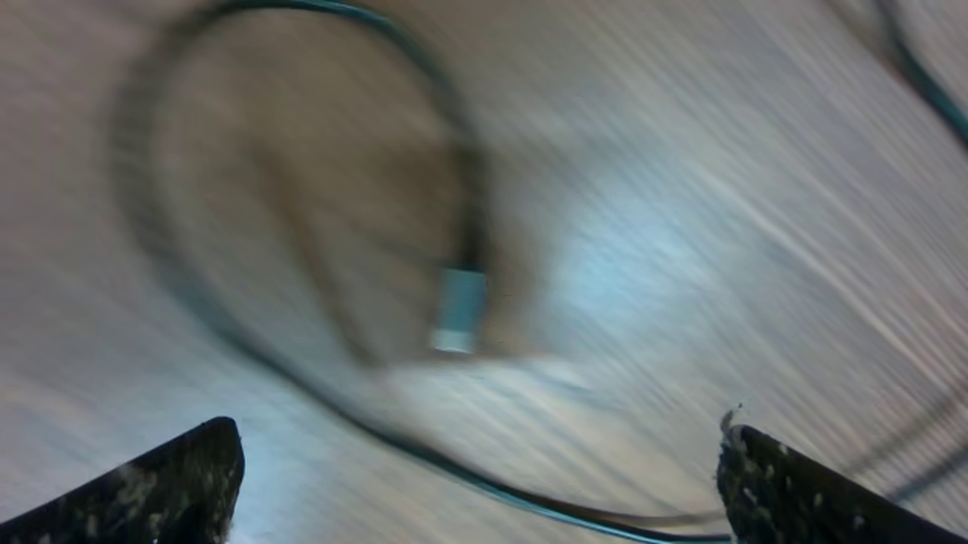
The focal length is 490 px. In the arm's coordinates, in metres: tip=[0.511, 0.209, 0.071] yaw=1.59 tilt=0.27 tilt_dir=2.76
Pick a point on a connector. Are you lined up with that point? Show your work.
Connector: at (465, 281)
Going straight down, the gripper lands at: (459, 327)
Offset right in the image ≈ 0.001 m
Offset up in the image ≈ 0.016 m
Image right, in the arm's axes = (cos(yaw), sin(yaw)) = (cos(1.59), sin(1.59)) = (-0.019, 1.000)
Image up, in the arm's axes = (-sin(yaw), cos(yaw)) = (-1.000, -0.019)
Move = offset right * image right + offset up * image up = 0.001 * (-0.019, 1.000) + 0.016 * (-1.000, -0.019) = (-0.016, 0.001) m
Goal = tip + move = (0.511, 0.209) + (-0.016, 0.001) = (0.495, 0.210) m
Length of the move = sqrt((-0.016)^2 + 0.001^2) = 0.016 m
Lined up (within 0.02 m)? 0.016 < 0.02, so yes
